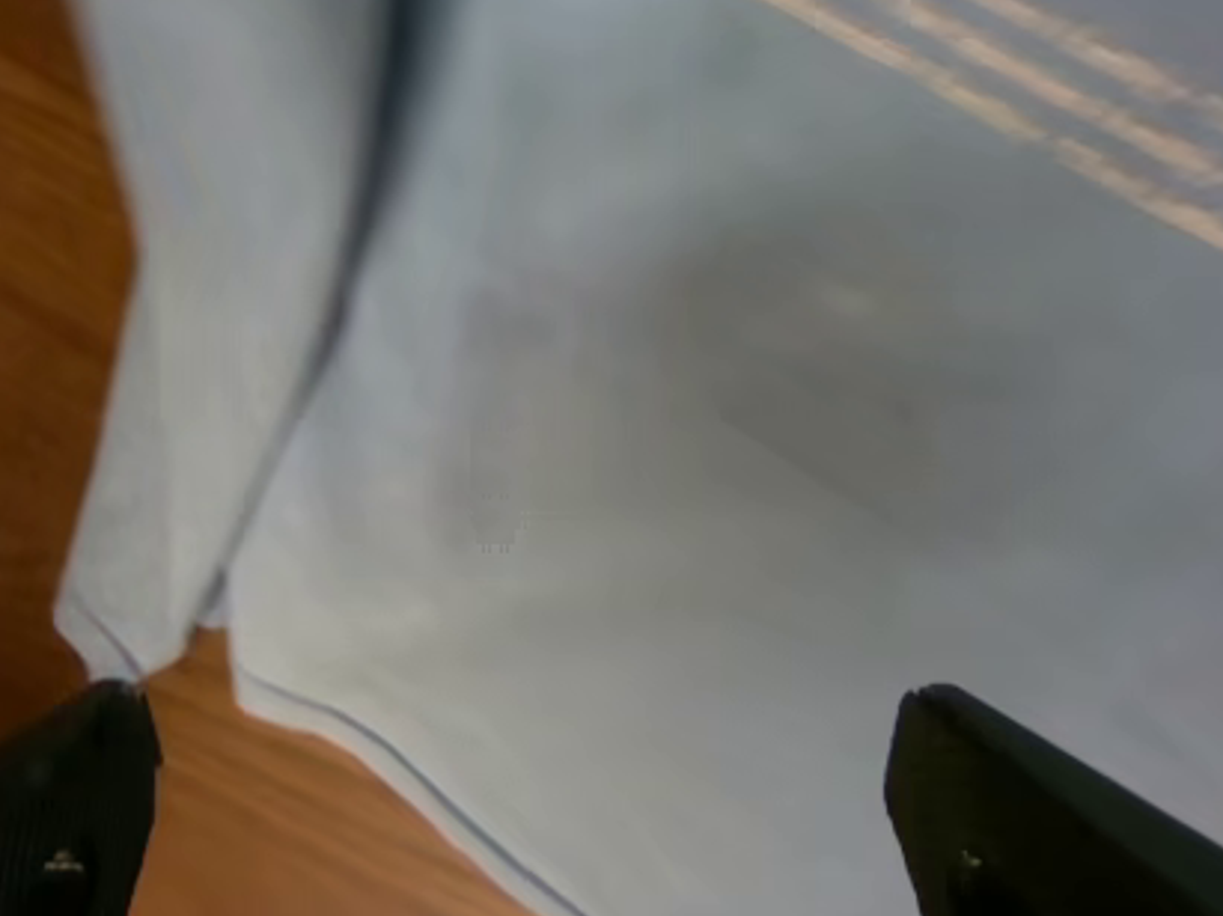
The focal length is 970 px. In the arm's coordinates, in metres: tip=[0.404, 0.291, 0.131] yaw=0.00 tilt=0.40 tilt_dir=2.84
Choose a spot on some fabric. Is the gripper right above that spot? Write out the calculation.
Fabric: at (897, 358)
Going straight down, the gripper lands at: (753, 360)
Error right in the image ≈ 0.030 m
Error up in the image ≈ 0.005 m
Image right, in the arm's axes = (cos(yaw), sin(yaw)) = (cos(0.00), sin(0.00)) = (1.000, 0.000)
Image up, in the arm's axes = (-sin(yaw), cos(yaw)) = (0.000, 1.000)
Move = error right · image right + error up · image up = 0.030 · (1.000, 0.000) + 0.005 · (0.000, 1.000) = (0.030, 0.005) m
Target = tip + move = (0.404, 0.291) + (0.030, 0.005) = (0.434, 0.296) m
Length of the move = √(0.030² + 0.005²) = 0.030 m
Lined up (within 0.02 m)? 0.030 ≥ 0.02, so no
